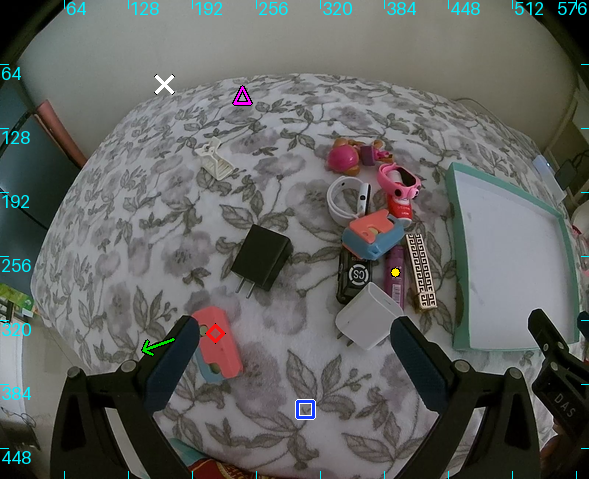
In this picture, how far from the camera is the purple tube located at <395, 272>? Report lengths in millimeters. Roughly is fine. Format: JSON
{"estimate_mm": 205}
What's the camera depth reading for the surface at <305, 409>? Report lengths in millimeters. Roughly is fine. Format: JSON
{"estimate_mm": 171}
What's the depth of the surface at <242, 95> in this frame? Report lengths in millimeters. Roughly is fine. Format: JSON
{"estimate_mm": 400}
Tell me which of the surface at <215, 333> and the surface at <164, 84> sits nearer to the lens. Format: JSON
{"estimate": "surface at <215, 333>"}
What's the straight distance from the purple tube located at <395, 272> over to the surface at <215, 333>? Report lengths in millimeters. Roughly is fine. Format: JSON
{"estimate_mm": 180}
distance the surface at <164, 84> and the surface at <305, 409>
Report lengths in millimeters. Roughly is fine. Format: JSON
{"estimate_mm": 865}
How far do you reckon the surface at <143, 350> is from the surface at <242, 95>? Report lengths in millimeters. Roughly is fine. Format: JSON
{"estimate_mm": 504}
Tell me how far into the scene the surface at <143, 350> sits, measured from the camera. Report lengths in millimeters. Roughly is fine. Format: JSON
{"estimate_mm": 206}
